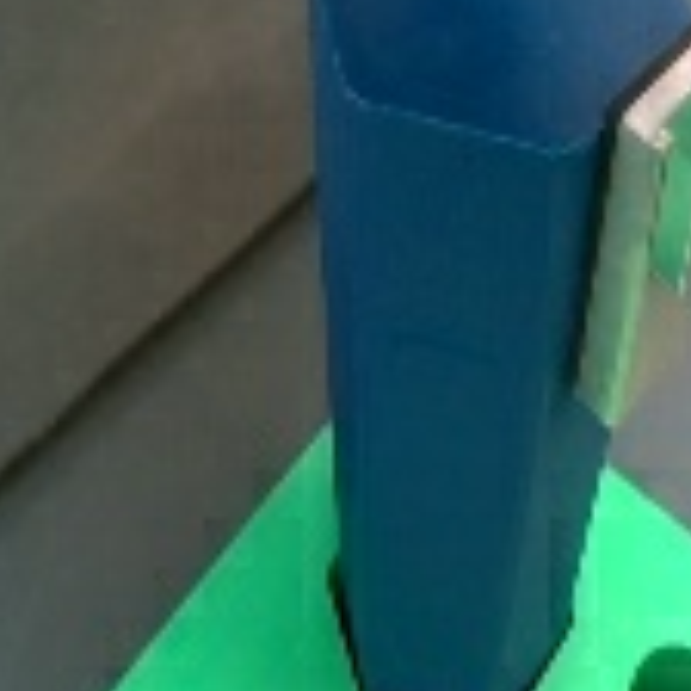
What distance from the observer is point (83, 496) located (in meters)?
0.289

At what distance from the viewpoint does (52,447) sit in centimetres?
29.9

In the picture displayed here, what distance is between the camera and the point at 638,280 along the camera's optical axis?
4.50 inches

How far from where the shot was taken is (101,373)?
0.989 ft

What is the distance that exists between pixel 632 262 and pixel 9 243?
8.49 inches

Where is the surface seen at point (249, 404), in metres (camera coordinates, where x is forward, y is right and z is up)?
(0.302, -0.029, -0.014)

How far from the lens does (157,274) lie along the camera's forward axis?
0.309 m

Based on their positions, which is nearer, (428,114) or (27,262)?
(428,114)

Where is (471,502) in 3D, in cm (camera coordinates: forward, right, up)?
(14.4, 1.9, -1.8)

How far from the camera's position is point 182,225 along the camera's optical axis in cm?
31.2

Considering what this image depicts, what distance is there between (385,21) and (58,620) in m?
0.192

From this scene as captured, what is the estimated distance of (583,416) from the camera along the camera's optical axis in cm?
14.1

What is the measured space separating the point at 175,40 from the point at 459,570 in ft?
0.643

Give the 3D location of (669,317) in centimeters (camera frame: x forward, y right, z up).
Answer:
(12.0, 4.1, 0.3)

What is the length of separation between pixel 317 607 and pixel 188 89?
156mm

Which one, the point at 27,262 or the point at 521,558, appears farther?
the point at 27,262

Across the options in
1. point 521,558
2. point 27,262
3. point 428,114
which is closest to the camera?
point 428,114

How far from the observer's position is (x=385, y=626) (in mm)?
170

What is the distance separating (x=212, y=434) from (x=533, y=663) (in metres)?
0.140

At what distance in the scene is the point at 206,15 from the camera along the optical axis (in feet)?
1.033

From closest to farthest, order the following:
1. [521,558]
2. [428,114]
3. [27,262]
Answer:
[428,114] < [521,558] < [27,262]

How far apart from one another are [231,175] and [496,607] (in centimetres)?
18.9
